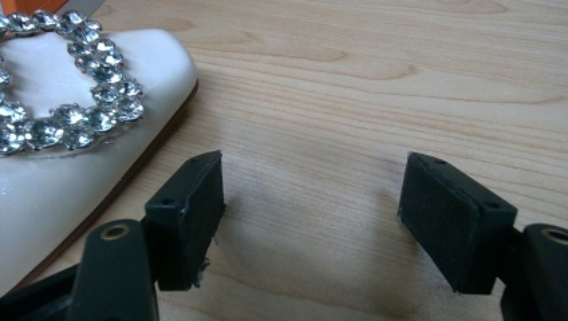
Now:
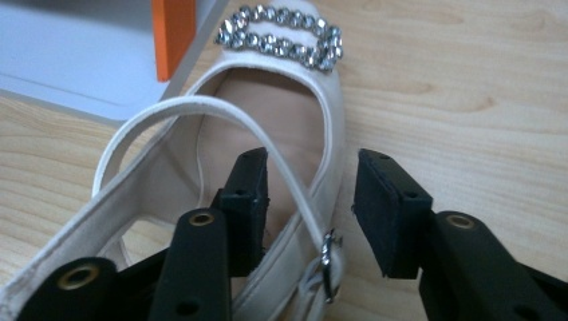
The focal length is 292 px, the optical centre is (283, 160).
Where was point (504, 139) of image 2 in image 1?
[428, 108]
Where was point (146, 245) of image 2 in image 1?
out of view
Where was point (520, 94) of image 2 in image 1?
[446, 62]
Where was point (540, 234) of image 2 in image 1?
hidden
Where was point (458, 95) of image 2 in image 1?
[376, 62]
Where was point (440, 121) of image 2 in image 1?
[353, 88]
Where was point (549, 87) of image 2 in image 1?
[477, 56]
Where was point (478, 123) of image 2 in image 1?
[398, 91]
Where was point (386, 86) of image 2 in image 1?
[294, 53]
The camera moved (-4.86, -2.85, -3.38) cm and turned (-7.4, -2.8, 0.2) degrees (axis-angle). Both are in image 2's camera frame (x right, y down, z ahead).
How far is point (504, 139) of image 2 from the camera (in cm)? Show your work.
In image 1: (428, 108)
Lens distortion: small
With the camera's turn undone = (428, 108) rotated by (7.4, 2.8, -0.2) degrees = (451, 65)
Disparity in y = 65 - 139 = -74 px
Pixels from centre = 65 - 160 = -95 px
Depth = (focal length × move down - pixels from centre × move ahead) / disparity = (292 × (-2.85) - (-95) × (-3.38)) / (-74) = (-832.2 - 321.1) / (-74) = -1153.3 / (-74) = 15.6 cm
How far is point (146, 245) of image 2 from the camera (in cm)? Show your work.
In image 1: out of view, so can't triangulate
Depth by eye ≈ 14.1 cm
